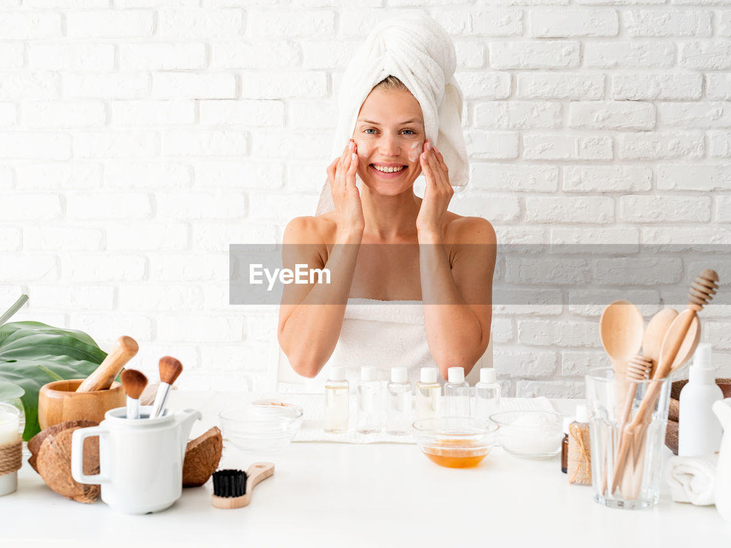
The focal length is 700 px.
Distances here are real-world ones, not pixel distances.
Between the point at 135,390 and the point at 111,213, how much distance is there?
146 centimetres

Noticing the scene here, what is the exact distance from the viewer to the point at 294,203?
6.71ft

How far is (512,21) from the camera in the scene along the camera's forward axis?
1.96 metres

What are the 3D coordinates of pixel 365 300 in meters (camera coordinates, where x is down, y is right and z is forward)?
(0.06, 0.00, 1.69)

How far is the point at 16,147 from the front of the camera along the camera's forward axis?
2.08 meters

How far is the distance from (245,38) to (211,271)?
68cm

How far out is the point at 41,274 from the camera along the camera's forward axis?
2.11 m

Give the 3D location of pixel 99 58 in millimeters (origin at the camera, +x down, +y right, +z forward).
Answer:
(-631, -777, 2050)

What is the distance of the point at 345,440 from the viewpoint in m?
1.02

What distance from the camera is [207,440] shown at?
0.83 m

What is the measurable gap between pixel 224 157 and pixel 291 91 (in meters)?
0.27

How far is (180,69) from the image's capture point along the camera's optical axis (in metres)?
2.04

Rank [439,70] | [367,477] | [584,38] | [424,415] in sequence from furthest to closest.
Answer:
1. [584,38]
2. [439,70]
3. [424,415]
4. [367,477]

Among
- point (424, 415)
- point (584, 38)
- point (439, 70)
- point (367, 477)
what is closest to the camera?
point (367, 477)

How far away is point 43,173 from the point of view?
208 centimetres

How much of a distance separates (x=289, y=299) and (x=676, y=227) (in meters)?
1.12

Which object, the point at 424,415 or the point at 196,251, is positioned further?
the point at 196,251

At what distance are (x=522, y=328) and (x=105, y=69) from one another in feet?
4.68

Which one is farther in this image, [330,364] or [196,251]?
[196,251]

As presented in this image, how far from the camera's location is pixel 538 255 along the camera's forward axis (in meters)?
2.00

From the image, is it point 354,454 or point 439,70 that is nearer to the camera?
point 354,454

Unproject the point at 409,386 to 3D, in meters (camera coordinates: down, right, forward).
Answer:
(0.17, 0.07, 1.06)

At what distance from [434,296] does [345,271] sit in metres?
0.21
